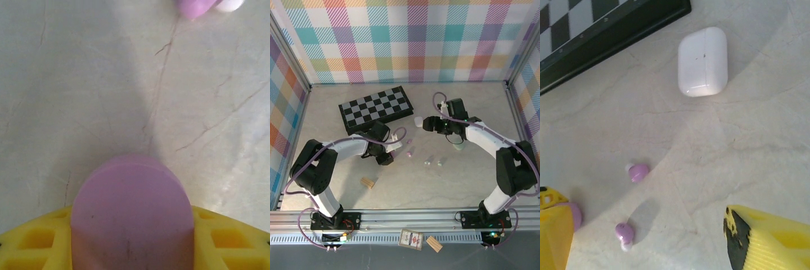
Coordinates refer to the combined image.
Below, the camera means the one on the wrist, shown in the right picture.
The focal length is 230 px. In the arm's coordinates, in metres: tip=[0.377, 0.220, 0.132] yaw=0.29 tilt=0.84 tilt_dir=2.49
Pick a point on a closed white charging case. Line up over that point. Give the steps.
Closed white charging case: at (703, 61)
Where the gripper would land: (727, 194)
Offset right in the image ~ -0.004 m
Offset up in the image ~ 0.111 m
Image right, in the arm's axes = (cos(yaw), sin(yaw)) = (cos(0.29), sin(0.29)) = (0.958, 0.286)
Image up, in the arm's axes = (-sin(yaw), cos(yaw)) = (-0.286, 0.958)
Move = offset right * image right + offset up * image up = -0.004 * (0.958, 0.286) + 0.111 * (-0.286, 0.958) = (-0.036, 0.105) m
Goal = tip + move = (0.377, 0.220) + (-0.036, 0.105) = (0.341, 0.325) m
Distance to move = sqrt((-0.036)**2 + 0.105**2) = 0.111 m
Lined up to begin with (within 0.02 m)? 0.111 >= 0.02, so no
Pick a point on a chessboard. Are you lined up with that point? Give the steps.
Chessboard: at (577, 31)
Where the gripper would land: (727, 194)
Offset right in the image ~ -0.146 m
Offset up in the image ~ 0.183 m
Image right, in the arm's axes = (cos(yaw), sin(yaw)) = (cos(0.29), sin(0.29)) = (0.958, 0.286)
Image up, in the arm's axes = (-sin(yaw), cos(yaw)) = (-0.286, 0.958)
Move = offset right * image right + offset up * image up = -0.146 * (0.958, 0.286) + 0.183 * (-0.286, 0.958) = (-0.192, 0.134) m
Goal = tip + move = (0.377, 0.220) + (-0.192, 0.134) = (0.185, 0.354) m
Distance to move = sqrt((-0.192)**2 + 0.134**2) = 0.234 m
Lined up (within 0.02 m)? 0.234 >= 0.02, so no
